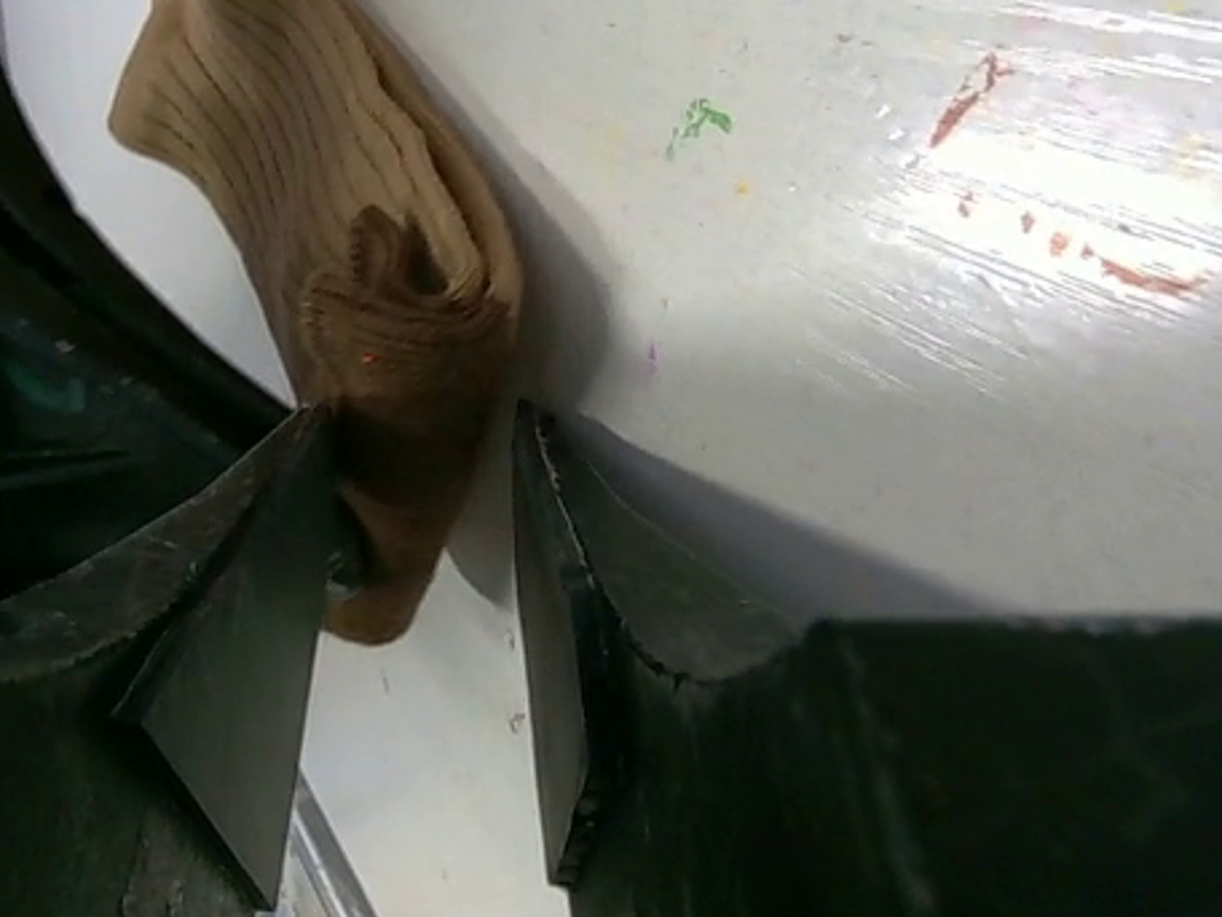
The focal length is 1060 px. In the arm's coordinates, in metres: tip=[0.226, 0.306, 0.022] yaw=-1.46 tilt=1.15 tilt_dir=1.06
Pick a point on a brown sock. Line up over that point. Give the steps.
Brown sock: pixel (263, 84)
Spot straight below the gripper: (444, 431)
Offset right in the image ≈ -0.064 m
Offset up in the image ≈ 0.043 m
Image right, in the arm's axes = (cos(yaw), sin(yaw)) = (cos(-1.46), sin(-1.46)) = (0.111, -0.994)
Image up, in the arm's axes = (-sin(yaw), cos(yaw)) = (0.994, 0.111)
Move = offset right · image right + offset up · image up = -0.064 · (0.111, -0.994) + 0.043 · (0.994, 0.111) = (0.036, 0.068) m
Target = tip + move = (0.226, 0.306) + (0.036, 0.068) = (0.262, 0.374) m
Length of the move = √(0.036² + 0.068²) = 0.077 m
Lined up before the move (within 0.02 m)? 0.077 ≥ 0.02, so no
